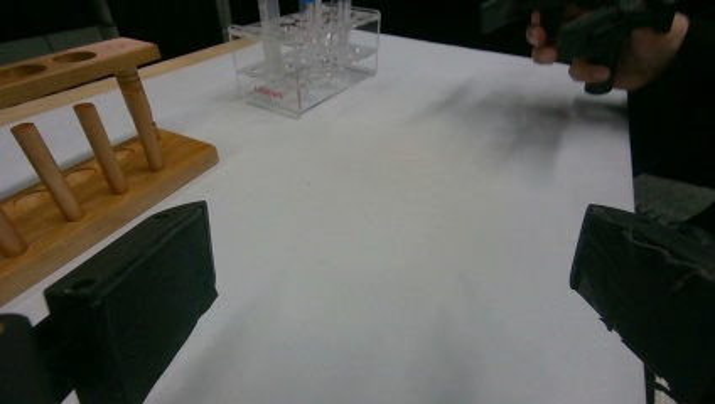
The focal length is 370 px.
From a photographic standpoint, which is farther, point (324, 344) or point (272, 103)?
point (272, 103)

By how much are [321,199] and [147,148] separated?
0.119 meters

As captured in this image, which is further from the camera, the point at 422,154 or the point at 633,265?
the point at 422,154

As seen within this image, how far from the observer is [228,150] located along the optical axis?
0.306m

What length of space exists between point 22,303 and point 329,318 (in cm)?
15.4

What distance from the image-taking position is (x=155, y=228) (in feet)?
0.236

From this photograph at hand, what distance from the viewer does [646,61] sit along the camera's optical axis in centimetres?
34.1

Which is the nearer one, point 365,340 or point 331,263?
point 365,340

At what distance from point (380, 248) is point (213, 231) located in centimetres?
10.5

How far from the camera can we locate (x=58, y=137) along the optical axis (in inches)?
12.43

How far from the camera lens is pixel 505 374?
0.161m

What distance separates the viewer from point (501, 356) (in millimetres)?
168

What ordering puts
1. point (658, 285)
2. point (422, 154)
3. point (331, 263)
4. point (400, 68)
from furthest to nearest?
point (400, 68) → point (422, 154) → point (331, 263) → point (658, 285)

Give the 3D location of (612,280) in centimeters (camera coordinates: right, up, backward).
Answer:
(5.3, -1.6, -7.6)

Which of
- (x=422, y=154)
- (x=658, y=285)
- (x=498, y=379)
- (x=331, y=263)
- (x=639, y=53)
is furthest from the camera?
(x=639, y=53)

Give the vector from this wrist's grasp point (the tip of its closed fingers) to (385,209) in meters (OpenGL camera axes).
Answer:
(0.009, 0.003, -0.136)

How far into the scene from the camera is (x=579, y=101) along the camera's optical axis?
1.344 ft

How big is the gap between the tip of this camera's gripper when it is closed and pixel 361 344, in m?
0.083

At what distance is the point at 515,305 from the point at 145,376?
17.6 cm

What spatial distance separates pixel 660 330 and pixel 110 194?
0.885ft

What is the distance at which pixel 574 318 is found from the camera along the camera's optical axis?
185 millimetres

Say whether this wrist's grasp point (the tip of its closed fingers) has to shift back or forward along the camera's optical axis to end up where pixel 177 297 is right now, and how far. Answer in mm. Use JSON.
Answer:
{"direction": "back", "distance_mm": 41}

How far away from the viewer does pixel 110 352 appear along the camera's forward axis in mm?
56

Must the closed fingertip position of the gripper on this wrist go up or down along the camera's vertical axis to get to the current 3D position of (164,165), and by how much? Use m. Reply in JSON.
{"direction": "up", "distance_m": 0.033}

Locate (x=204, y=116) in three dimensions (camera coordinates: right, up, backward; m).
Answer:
(-0.149, 0.084, -0.357)

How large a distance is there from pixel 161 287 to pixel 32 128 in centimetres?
17.2

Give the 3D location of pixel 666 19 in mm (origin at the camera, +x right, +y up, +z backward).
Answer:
(207, 123, -244)
